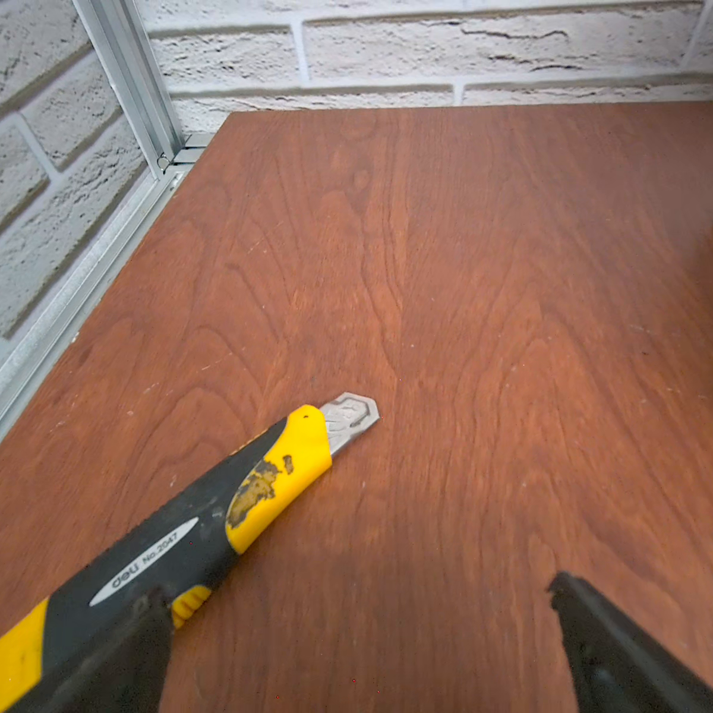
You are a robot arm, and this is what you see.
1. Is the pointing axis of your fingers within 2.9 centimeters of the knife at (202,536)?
no
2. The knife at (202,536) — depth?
13.9 centimeters
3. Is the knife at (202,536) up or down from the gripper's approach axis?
down
